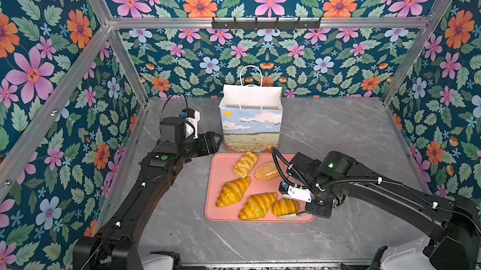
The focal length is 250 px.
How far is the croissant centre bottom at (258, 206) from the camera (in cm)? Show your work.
Actual size ≈ 8.3 cm
Edge pixels: (256, 193), (259, 218)
Apparent size = √((259 - 256)² + (218 - 193)²) = 25 px
Distance from the camera = focal length × actual size / apparent size = 250 × 8.3 / 25 = 83.0 cm
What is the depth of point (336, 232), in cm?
84.9
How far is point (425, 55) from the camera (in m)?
1.003
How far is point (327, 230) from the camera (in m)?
0.854
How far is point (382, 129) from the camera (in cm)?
111.7
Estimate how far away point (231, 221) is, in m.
0.874
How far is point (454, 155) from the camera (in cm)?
87.3
